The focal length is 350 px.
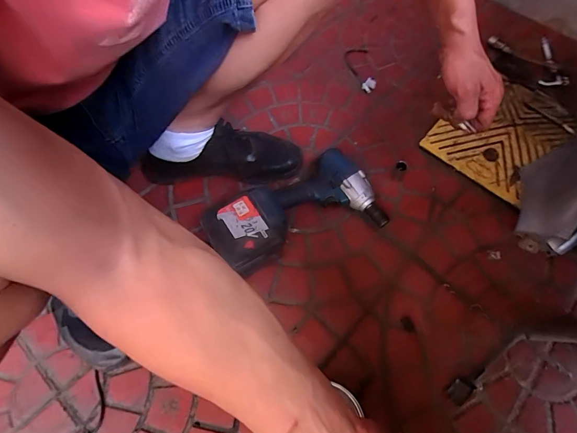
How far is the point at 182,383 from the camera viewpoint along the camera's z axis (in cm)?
28.3

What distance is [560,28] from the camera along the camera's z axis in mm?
848

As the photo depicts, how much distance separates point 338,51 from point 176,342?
0.77m

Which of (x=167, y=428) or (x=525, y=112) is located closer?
(x=167, y=428)

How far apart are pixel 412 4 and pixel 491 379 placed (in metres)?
0.82

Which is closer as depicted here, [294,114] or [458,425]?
[458,425]

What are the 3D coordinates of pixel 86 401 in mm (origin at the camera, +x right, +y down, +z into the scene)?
(-275, 254, 502)

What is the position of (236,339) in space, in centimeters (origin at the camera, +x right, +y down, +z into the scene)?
(-4.1, 9.8, 28.1)

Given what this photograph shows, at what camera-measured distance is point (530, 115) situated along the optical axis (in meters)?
0.68

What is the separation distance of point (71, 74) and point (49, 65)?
19 millimetres

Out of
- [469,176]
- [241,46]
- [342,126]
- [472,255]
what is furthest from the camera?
[342,126]

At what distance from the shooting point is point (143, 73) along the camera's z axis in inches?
16.28

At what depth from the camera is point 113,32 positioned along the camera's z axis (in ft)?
0.81

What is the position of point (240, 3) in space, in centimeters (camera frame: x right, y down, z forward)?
(-4.5, -20.5, 33.9)

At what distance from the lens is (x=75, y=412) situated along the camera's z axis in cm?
49.7

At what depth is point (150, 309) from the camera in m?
0.27

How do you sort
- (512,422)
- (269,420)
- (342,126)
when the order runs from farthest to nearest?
1. (342,126)
2. (512,422)
3. (269,420)

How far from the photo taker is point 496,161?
2.070 ft

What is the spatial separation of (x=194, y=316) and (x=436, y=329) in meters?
0.40

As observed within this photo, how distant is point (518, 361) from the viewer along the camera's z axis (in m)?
0.50

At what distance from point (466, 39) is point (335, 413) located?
45.8cm

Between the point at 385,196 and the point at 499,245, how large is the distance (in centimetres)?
21.2

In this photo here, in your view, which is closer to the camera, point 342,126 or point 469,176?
point 469,176
